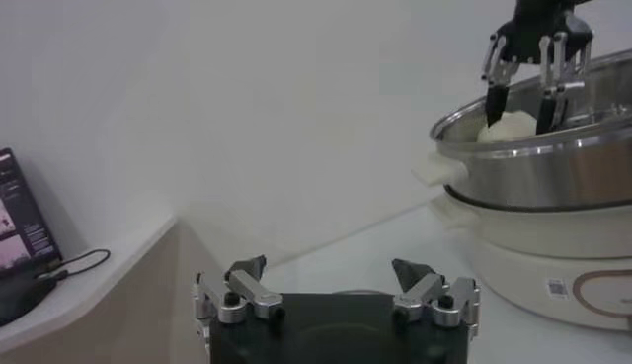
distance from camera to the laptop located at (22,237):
67.6 centimeters
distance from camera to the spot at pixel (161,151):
68.6 centimeters
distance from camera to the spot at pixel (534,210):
30.9 centimeters
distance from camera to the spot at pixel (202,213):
72.5 centimeters
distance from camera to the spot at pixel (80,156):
68.2 centimeters
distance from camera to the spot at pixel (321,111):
67.8 centimeters
